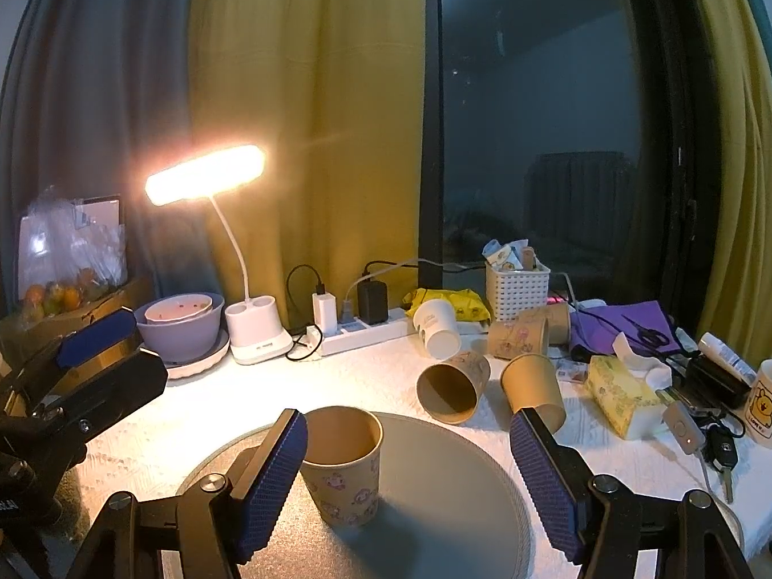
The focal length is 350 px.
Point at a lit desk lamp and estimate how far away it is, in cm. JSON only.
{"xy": [254, 311], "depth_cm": 53.9}
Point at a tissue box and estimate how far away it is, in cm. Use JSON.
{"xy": [621, 396], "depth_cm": 34.3}
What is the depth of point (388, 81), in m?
0.451
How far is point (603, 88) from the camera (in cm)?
75.7
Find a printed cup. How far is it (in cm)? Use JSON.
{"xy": [519, 337], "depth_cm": 48.7}
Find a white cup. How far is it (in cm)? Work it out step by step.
Pixel: (437, 326)
Edge pixels: (419, 337), (456, 321)
Size in the image = sqrt((456 - 419)^2 + (337 - 321)^2) = 40 px
Actual size ≈ 6.0 cm
Depth = focal length * actual size / size in the image = 350 * 6.0 / 40 = 52.5 cm
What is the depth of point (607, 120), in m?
0.801
